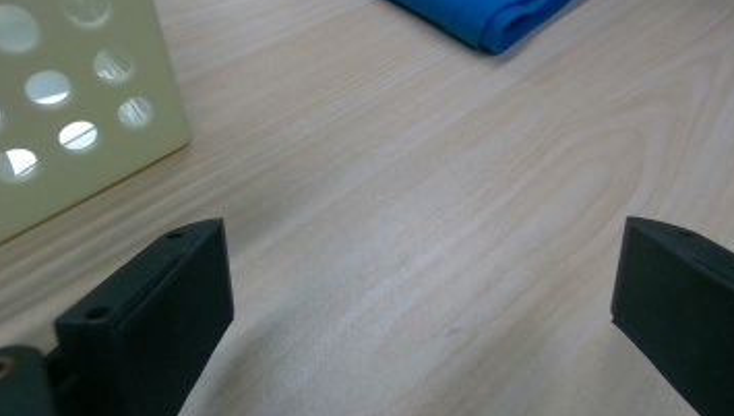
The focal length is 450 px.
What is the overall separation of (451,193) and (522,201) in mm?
22

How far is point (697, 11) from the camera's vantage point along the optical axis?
0.22 metres

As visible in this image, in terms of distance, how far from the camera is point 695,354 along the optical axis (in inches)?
2.77

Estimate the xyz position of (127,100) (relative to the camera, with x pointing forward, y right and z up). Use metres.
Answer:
(0.120, -0.063, 0.028)

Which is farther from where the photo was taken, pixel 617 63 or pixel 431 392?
pixel 617 63

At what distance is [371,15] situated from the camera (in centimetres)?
20.3

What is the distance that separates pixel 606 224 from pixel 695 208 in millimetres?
34

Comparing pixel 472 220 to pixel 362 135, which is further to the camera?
pixel 362 135

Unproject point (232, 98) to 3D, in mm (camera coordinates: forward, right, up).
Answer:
(165, -49, 40)

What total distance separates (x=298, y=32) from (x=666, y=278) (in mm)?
167

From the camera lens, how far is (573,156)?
6.03 inches

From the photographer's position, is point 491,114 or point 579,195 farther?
point 491,114

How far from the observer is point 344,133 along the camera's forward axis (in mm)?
156

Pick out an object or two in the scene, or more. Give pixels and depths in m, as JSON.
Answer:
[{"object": "basket wall", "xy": [42, 112], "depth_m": 0.108}]

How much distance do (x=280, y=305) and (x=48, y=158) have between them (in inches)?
2.71

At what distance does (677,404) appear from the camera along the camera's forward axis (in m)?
0.10

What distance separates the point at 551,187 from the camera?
0.472 feet

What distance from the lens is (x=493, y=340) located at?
0.11 meters
